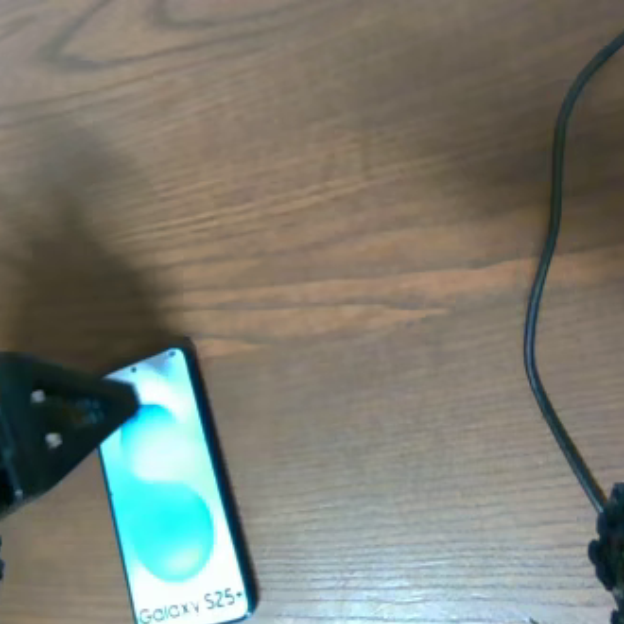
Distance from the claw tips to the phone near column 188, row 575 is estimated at 0.269 m.
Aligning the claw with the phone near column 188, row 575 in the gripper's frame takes 0.046 m left and 0.191 m down.
